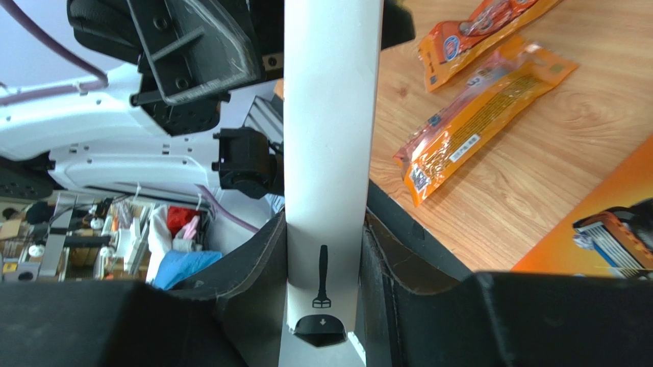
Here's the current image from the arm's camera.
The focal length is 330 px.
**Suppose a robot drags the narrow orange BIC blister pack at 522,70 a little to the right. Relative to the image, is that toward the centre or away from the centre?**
away from the centre

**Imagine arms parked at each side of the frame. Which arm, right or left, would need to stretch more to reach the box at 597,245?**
left

